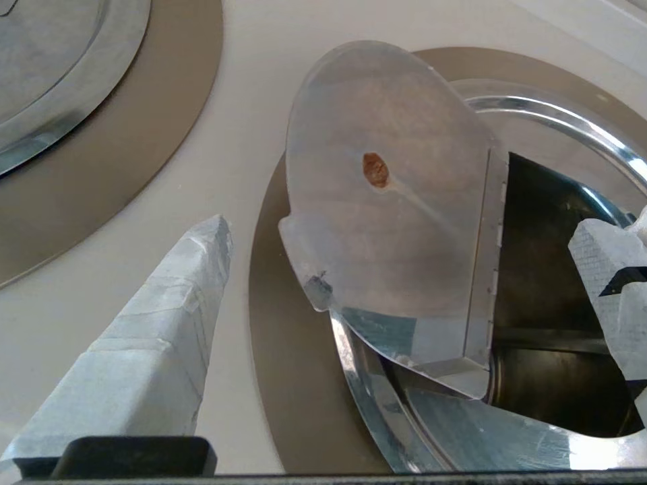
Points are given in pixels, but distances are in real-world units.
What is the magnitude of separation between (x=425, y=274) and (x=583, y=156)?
0.139 metres

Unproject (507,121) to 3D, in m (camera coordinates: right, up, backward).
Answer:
(0.102, 0.067, -0.230)

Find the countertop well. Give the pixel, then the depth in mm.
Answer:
(540, 337), 193 mm

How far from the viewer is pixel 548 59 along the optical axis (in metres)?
0.260

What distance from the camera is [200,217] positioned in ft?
0.607

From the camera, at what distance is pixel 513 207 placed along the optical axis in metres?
0.215

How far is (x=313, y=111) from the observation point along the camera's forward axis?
0.503ft

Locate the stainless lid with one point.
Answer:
(392, 203)

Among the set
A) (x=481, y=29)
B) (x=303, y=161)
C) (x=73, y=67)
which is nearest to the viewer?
(x=303, y=161)

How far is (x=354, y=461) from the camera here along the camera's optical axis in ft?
0.520

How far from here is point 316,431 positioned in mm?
160

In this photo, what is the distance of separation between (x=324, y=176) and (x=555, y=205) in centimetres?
14.0

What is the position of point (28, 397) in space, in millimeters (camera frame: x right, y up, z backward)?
(-93, -50, -147)

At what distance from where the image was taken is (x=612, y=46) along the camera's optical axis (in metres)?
0.266

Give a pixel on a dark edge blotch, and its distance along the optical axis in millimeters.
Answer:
[319, 286], 138 millimeters

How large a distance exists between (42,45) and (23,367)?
13.4 cm

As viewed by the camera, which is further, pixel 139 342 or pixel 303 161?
pixel 303 161

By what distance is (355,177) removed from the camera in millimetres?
163

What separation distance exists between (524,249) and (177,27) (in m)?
0.200

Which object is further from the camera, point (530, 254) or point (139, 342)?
point (530, 254)
